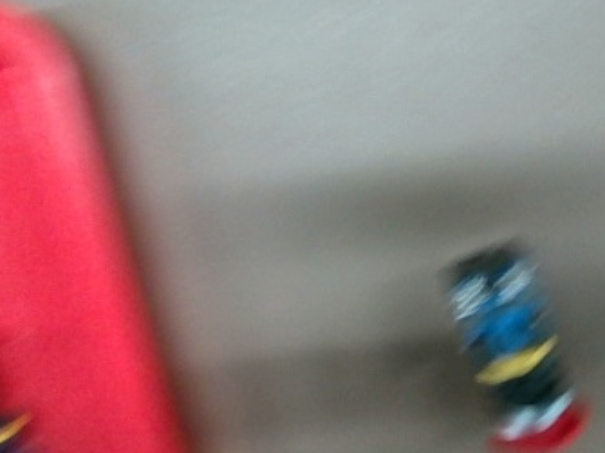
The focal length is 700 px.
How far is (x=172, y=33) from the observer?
0.28 metres

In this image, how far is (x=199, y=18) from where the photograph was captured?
0.27 meters

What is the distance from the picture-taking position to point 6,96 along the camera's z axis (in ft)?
0.94

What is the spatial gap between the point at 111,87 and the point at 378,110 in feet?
0.34

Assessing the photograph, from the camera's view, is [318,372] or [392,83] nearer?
[392,83]

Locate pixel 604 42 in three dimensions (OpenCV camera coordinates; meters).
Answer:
(0.114, -0.070, 0.253)

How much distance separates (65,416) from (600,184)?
0.799 ft

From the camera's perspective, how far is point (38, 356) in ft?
1.01

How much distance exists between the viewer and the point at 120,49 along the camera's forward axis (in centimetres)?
27.9

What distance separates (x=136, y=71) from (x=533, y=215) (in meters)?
0.17

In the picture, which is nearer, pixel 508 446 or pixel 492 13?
pixel 492 13

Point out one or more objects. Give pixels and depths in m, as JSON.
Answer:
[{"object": "tray", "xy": [35, 230], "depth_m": 0.297}]

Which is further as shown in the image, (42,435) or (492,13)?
(42,435)

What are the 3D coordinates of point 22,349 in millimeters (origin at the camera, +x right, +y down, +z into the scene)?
(-117, 52, 309)

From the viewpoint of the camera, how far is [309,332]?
0.29 metres

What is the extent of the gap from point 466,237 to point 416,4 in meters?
0.09

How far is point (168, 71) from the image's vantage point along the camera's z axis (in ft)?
0.91

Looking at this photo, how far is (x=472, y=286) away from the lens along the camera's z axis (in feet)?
0.84
